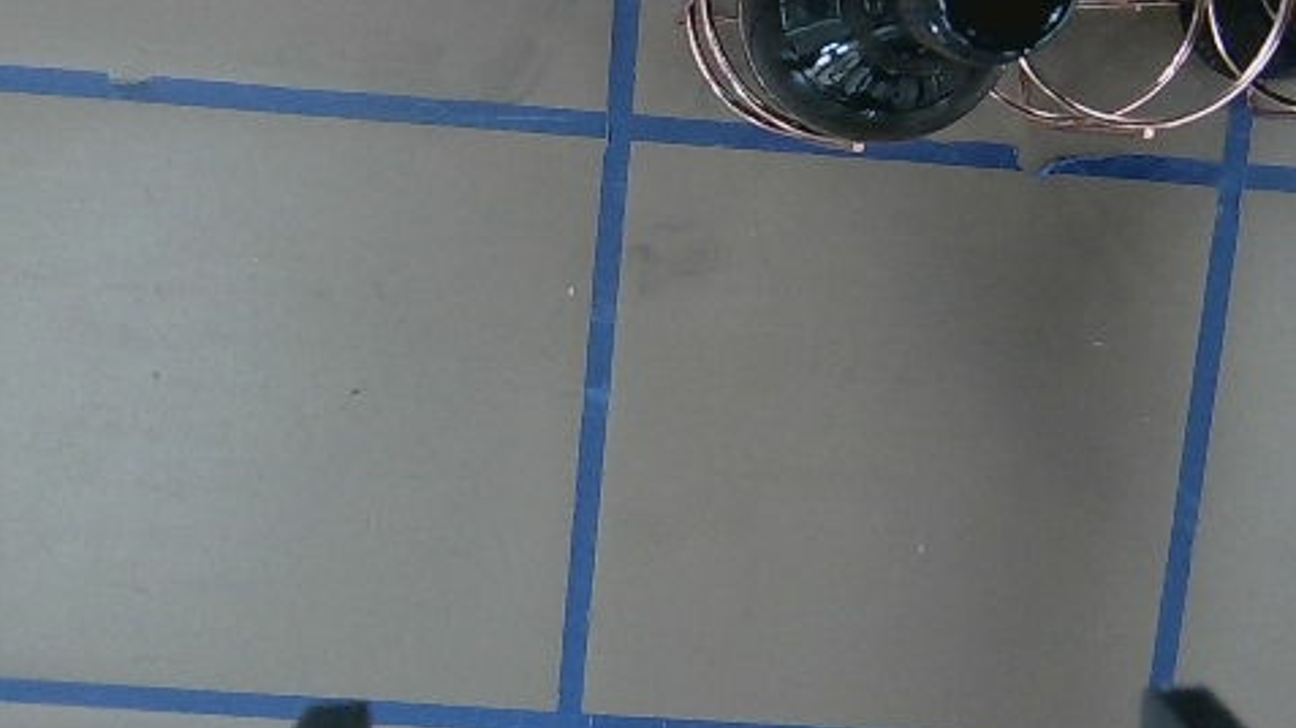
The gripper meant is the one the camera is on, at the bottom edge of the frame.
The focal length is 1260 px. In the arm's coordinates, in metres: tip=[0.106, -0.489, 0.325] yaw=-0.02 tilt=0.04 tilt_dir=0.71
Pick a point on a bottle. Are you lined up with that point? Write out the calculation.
Bottle: at (911, 1)
Going straight down, the gripper lands at: (667, 351)
Error right in the picture ≈ 0.040 m
Error up in the picture ≈ 0.102 m
Picture right, in the arm's axes = (cos(yaw), sin(yaw)) = (cos(-0.02), sin(-0.02)) = (1.000, -0.020)
Picture up, in the arm's axes = (-sin(yaw), cos(yaw)) = (0.020, 1.000)
Move = error right × picture right + error up × picture up = 0.040 × (1.000, -0.020) + 0.102 × (0.020, 1.000) = (0.042, 0.101) m
Goal = tip + move = (0.106, -0.489) + (0.042, 0.101) = (0.148, -0.388) m
Distance to move = √(0.042² + 0.101²) = 0.109 m
Lined up (within 0.02 m)? 0.109 ≥ 0.02, so no
